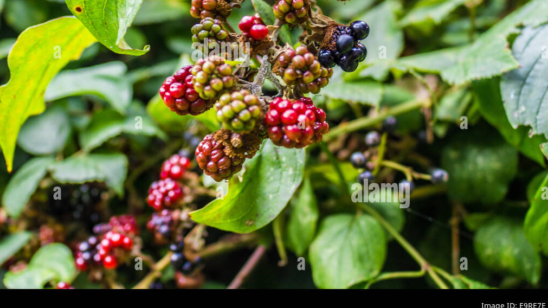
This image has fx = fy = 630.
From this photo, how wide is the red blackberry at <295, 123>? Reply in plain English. The red blackberry at <295, 123> measures 0.6 in across.
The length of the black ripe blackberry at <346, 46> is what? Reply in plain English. The estimated length of the black ripe blackberry at <346, 46> is 0.6 in.
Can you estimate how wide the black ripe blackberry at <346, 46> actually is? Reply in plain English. Width-wise, the black ripe blackberry at <346, 46> comes in at 0.4 in.
